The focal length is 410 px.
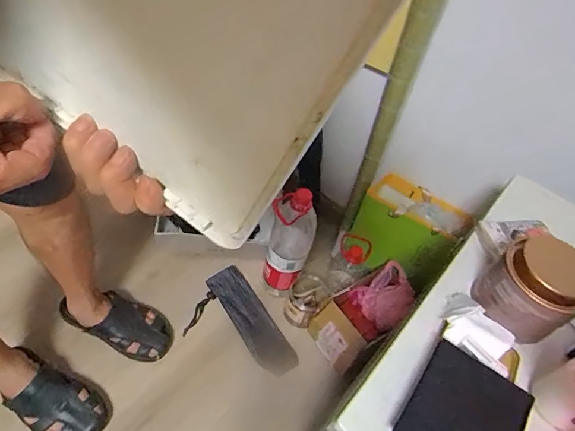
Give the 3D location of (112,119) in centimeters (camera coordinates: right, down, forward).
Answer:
(-11.8, -6.5, 26.7)

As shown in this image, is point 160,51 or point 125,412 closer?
point 160,51

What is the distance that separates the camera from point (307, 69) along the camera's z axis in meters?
0.191

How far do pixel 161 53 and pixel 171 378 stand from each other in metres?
0.772

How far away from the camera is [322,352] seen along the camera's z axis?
87.2 centimetres

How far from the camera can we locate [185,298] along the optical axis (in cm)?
96.2

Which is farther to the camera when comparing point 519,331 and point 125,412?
point 125,412

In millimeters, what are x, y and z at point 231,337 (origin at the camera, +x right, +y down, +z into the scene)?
(-126, 274, 905)

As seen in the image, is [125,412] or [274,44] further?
[125,412]

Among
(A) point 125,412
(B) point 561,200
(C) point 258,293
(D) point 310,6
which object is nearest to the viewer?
(D) point 310,6

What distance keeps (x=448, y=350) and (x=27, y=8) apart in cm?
44.4

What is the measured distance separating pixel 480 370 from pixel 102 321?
667mm

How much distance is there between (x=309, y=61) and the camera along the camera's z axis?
189 millimetres

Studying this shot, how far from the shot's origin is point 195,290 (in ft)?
3.177

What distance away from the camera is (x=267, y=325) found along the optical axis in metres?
0.884

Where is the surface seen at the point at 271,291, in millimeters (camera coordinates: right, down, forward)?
(-39, 175, 935)

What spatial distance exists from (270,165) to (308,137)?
3.4 cm

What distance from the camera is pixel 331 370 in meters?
0.848

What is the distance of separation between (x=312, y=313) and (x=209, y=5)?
700 millimetres

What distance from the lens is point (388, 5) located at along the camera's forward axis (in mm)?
155

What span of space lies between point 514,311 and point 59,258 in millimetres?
624

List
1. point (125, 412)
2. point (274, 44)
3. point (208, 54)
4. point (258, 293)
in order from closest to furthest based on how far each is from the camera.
1. point (274, 44)
2. point (208, 54)
3. point (125, 412)
4. point (258, 293)

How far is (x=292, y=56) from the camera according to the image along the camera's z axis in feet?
0.636
